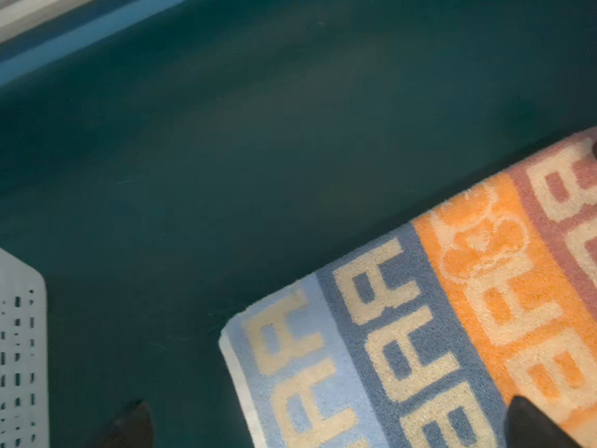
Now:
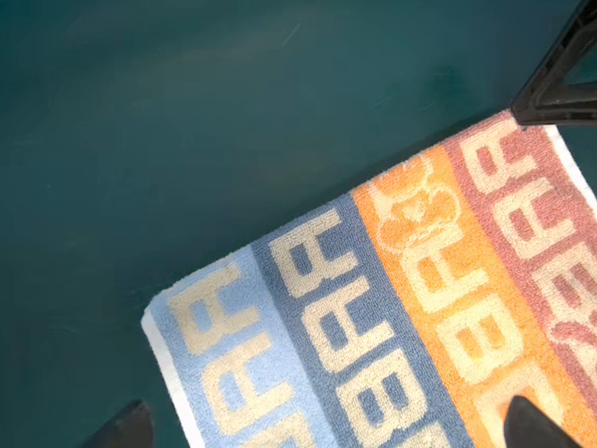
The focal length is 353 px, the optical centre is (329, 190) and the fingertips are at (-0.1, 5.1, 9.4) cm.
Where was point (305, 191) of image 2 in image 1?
[367, 221]
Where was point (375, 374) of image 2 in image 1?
[440, 406]
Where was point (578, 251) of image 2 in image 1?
out of view
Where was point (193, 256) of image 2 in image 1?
[263, 282]
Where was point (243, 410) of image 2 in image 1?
[309, 433]
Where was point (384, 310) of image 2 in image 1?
[448, 341]
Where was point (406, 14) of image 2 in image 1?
[465, 45]
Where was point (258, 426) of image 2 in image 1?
out of view
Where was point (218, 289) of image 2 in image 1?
[286, 314]
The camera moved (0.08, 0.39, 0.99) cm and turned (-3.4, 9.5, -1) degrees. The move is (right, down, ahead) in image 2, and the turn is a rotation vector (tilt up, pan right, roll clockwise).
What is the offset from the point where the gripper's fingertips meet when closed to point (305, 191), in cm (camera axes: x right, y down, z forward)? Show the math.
Same point in image 1: (367, 221)
Lens distortion: small
With the camera's turn undone = (367, 221) rotated by (3.4, -9.5, 1) degrees = (308, 200)
Disparity in y = 200 - 191 = 9 px, too small to triangulate
Estimated depth ≈ 21.6 cm
Right of the camera = (x - centre x) * depth / focal length = (305 - 329) * 21.6 / 353 = -1.5 cm
Down from the camera = (y - centre y) * depth / focal length = (191 - 190) * 21.6 / 353 = 0.1 cm
Offset = (right, down, depth) - fingertips = (-1.5, 0.1, 21.6) - (-0.1, 5.1, 9.4) = (-1.4, -5.0, 12.2) cm
Would closing now pinch that exact spot? no
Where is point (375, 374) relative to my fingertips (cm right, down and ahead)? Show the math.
Same point in image 1: (440, 406)
Lens distortion: small
With the camera's turn undone = (440, 406) rotated by (3.4, -9.5, 1) degrees = (372, 373)
Disparity in x = 372 - 375 = -3 px, too small to triangulate
Estimated depth ≈ 18.7 cm
Right of the camera ≈ 2.5 cm
Down from the camera ≈ 9.1 cm
Offset = (right, down, depth) - fingertips = (2.5, 9.1, 18.7) - (-0.1, 5.1, 9.4) = (2.6, 4.0, 9.3) cm
Would closing now pinch that exact spot? no
